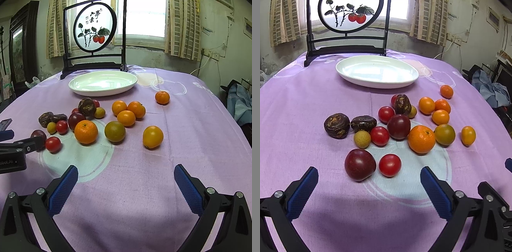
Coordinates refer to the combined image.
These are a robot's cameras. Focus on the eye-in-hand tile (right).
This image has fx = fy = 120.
The small red cherry tomato at [389, 165] width? I need it in cm. Use a full sentence.
Measured across, the small red cherry tomato at [389, 165] comes to 2.9 centimetres.
how wide the round dark purple plum at [360, 164] is? I need it in cm. Use a full sentence.
For the round dark purple plum at [360, 164], the width is 3.7 centimetres.
What's the z-distance of the small red cherry tomato at [389, 165] from the camera? I need it in cm. Use a full sentence.
In this image, the depth of the small red cherry tomato at [389, 165] is roughly 15.2 centimetres.
What's the length of the vector from the small red cherry tomato at [389, 165] to the round dark purple plum at [360, 164]? I need it in cm. Reply in plain English.
Straight-line distance, the small red cherry tomato at [389, 165] to the round dark purple plum at [360, 164]: 3.9 centimetres.
